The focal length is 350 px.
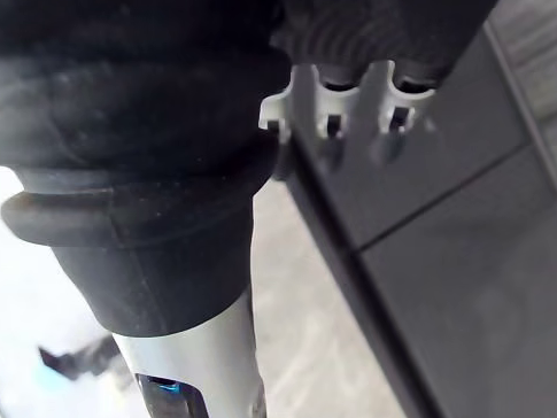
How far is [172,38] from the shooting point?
4.6cm

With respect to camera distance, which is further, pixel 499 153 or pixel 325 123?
pixel 499 153

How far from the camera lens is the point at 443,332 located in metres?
0.363

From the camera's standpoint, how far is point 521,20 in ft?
1.895

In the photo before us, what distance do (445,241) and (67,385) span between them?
691mm

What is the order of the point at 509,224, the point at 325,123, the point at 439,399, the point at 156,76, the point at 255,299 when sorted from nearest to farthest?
the point at 156,76 < the point at 325,123 < the point at 255,299 < the point at 439,399 < the point at 509,224

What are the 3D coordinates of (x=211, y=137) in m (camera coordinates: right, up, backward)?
(-0.010, 0.011, -0.056)

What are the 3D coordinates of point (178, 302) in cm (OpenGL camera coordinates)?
(-1.8, -1.7, -6.5)

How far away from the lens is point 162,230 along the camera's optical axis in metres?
0.056

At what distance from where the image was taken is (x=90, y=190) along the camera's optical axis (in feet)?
0.177

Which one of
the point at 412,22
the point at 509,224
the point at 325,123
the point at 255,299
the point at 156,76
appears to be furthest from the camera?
the point at 509,224

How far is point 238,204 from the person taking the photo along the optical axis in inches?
2.45

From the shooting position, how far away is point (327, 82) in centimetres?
13.9

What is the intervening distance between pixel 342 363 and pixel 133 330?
292 millimetres

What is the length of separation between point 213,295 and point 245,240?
0.012m

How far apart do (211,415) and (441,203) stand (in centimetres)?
38.1

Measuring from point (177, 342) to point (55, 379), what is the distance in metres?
0.746

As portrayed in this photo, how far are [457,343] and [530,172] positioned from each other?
26.6 centimetres

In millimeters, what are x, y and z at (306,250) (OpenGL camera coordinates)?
(26, -40, -326)

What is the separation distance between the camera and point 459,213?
0.400 m

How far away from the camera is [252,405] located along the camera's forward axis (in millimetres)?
82

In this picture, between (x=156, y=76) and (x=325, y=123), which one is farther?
(x=325, y=123)
